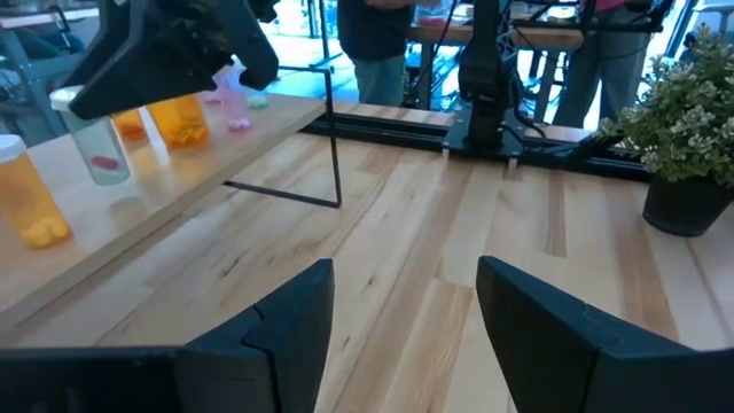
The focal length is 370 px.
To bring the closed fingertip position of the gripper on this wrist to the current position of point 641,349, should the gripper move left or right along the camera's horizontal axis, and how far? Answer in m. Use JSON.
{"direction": "right", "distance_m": 0.032}

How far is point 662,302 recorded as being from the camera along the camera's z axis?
0.358 m

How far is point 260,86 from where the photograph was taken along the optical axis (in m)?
0.216

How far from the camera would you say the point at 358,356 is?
0.318 m

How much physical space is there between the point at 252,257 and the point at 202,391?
0.405m

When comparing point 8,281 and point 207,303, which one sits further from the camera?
point 207,303

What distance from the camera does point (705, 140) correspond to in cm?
33.6

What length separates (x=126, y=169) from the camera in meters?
0.261

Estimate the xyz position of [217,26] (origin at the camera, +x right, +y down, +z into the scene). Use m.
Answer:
(-0.091, -0.109, 0.220)

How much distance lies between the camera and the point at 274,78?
21.8 cm

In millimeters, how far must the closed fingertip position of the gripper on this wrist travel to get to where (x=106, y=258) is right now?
201

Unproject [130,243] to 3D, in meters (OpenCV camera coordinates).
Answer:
(-0.152, 0.021, 0.232)

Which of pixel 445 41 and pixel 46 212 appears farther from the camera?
pixel 445 41

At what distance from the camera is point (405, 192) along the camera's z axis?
0.538m

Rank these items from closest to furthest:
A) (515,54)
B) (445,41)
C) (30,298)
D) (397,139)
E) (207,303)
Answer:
(30,298), (207,303), (515,54), (397,139), (445,41)

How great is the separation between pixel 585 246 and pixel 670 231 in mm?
112

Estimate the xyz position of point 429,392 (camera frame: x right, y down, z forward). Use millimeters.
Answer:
(46, 143, 289)

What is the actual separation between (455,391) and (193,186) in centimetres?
25.4

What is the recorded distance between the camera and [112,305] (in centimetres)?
37.0

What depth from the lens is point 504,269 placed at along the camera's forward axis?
9.5 centimetres

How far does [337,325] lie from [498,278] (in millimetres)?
278

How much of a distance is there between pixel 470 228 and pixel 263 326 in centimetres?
42.0

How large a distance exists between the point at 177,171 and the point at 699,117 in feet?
1.521

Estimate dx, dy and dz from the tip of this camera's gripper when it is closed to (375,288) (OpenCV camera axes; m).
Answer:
(-0.005, 0.062, 0.274)

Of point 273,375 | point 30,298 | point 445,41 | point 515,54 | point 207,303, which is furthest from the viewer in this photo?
point 445,41

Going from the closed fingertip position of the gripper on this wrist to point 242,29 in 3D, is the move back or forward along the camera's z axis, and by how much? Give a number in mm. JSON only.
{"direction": "forward", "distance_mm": 86}
